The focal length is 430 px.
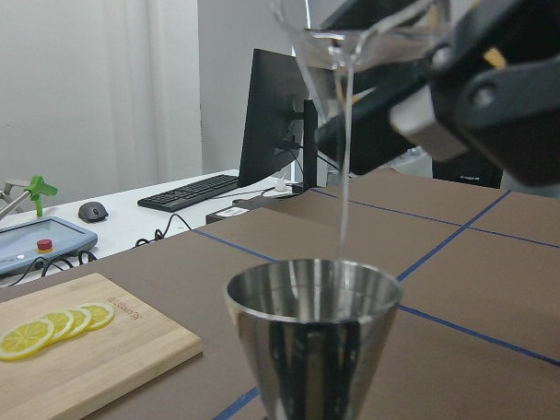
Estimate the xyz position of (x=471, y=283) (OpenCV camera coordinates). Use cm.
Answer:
(29.1, 11.2, 65.3)

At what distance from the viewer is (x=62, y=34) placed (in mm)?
2385

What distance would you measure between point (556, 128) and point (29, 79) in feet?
8.862

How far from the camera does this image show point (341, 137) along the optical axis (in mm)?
173

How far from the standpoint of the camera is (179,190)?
1451mm

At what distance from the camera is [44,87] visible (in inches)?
93.14

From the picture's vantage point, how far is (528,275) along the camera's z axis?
0.679m

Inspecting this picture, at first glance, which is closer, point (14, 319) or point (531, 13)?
point (531, 13)

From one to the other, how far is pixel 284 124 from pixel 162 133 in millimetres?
1697

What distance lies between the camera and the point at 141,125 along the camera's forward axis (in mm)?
2724

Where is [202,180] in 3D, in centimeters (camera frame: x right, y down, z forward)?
(-28.7, -10.7, 157.7)

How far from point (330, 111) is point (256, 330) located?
10.2cm

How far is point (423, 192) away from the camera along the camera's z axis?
3.849ft

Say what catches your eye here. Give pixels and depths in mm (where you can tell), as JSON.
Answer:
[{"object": "glass", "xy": [369, 19]}, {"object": "thin stream", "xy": [344, 172], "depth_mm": 184}, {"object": "jigger", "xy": [313, 330], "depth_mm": 185}]

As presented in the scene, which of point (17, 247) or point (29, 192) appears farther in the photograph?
point (29, 192)

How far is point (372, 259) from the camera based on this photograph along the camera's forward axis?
2.387ft

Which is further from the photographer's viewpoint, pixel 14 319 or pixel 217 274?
pixel 217 274

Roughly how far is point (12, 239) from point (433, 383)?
0.938 meters
